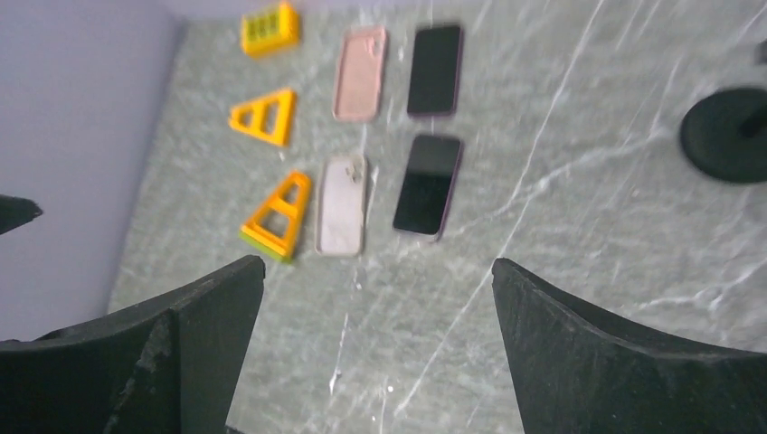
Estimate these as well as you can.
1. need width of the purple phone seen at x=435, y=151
7.0 centimetres
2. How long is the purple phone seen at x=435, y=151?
13.8 centimetres
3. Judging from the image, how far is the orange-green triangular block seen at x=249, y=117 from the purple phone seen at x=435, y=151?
35.4 centimetres
